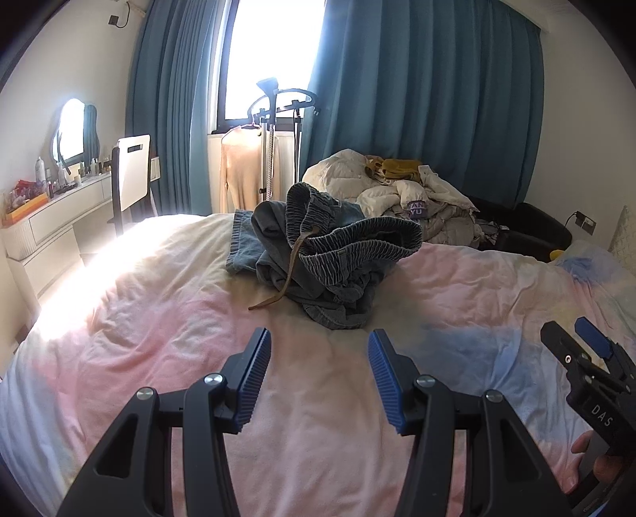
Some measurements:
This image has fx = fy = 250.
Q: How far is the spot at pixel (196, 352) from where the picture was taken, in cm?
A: 25.6 cm
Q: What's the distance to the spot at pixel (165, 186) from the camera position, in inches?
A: 55.1 in
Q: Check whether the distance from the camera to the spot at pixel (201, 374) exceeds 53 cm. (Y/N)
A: N
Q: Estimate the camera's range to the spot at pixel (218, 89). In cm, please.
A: 123.4 cm
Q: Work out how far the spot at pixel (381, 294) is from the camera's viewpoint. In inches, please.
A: 16.9 in
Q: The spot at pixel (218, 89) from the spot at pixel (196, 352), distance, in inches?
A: 69.2 in
